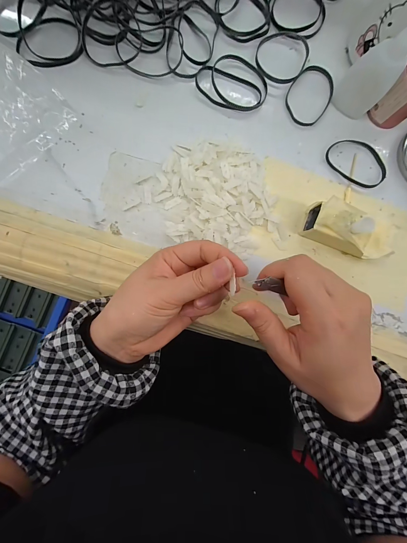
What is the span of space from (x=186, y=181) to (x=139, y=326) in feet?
0.51

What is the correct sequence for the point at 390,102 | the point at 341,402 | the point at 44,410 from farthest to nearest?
the point at 390,102
the point at 44,410
the point at 341,402

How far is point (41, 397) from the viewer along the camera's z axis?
7.71 inches

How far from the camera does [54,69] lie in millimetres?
255

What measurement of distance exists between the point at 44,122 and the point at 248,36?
0.24 metres

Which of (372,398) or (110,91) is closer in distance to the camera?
(372,398)

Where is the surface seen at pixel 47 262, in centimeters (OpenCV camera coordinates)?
(-15.6, -0.9, 24.4)

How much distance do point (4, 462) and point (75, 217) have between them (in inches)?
9.12

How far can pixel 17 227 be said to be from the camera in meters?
0.24

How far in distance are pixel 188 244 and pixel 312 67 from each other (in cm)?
25.6

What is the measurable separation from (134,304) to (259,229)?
156 millimetres

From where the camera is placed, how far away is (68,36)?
10.39 inches

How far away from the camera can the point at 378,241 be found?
0.24m

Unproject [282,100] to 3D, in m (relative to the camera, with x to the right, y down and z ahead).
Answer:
(0.088, -0.189, 0.271)

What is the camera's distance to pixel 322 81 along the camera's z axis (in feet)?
0.90

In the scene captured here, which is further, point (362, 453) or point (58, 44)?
point (58, 44)

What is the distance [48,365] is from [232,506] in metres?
0.28

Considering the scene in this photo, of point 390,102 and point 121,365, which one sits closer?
point 121,365

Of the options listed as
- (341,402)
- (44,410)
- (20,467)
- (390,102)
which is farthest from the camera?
(390,102)

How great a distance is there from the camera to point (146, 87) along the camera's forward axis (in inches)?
10.34

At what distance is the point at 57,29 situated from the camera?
0.26 metres

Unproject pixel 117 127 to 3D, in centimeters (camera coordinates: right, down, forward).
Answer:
(-9.1, -15.4, 26.1)

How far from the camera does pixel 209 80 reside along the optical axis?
26.1 centimetres
